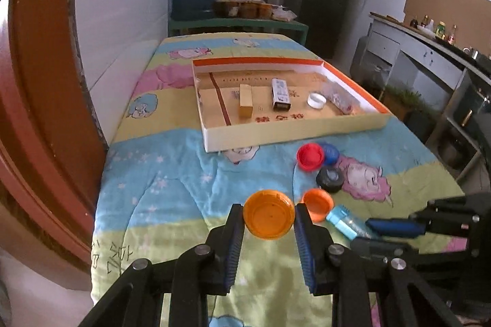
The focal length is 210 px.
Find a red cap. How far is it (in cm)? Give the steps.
Pixel: (311, 155)
Endpoints: (296, 157), (324, 157)
Size in the image = 324 - 296 = 28 px
Physical size ≈ 3.1 cm
Distance = focal length * physical size / size in the image = 210 * 3.1 / 28 = 23.2 cm
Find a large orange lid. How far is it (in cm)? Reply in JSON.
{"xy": [269, 212], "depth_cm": 11.7}
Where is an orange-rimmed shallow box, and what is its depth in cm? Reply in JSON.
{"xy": [218, 77], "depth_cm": 36.6}
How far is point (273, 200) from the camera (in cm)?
11.8
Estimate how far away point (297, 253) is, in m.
0.16
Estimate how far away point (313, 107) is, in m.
0.33
